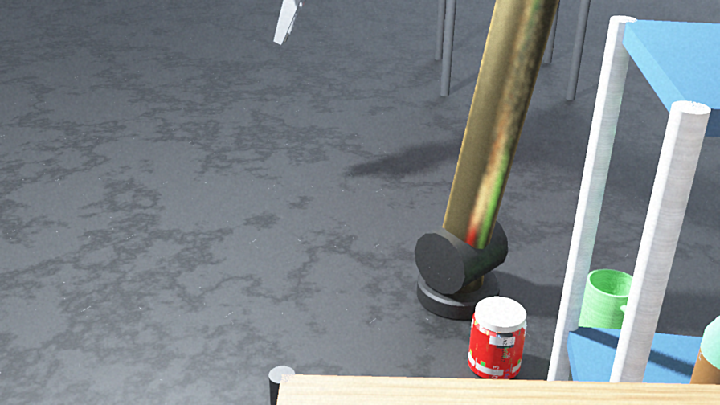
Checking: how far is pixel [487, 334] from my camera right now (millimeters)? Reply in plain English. The camera sees pixel [487, 334] at a depth of 1069 mm.
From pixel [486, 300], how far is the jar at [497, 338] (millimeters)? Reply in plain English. The direct distance between pixel [486, 300] and the jar at [497, 338] works out to 66 mm.
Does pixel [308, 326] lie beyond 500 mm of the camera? Yep
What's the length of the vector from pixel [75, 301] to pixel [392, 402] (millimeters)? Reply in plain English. The distance from pixel [75, 301] to pixel [392, 402] is 1091 mm.
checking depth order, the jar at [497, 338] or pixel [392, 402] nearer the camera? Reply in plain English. Between the jar at [497, 338] and pixel [392, 402], the one closer to the camera is pixel [392, 402].
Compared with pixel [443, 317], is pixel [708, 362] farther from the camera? Nope
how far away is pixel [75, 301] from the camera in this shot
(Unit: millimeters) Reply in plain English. Looking through the camera, pixel [75, 301] is about 1268 mm away.
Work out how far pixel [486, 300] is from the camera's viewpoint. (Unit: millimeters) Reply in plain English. The camera sees pixel [486, 300] at a depth of 1110 mm.
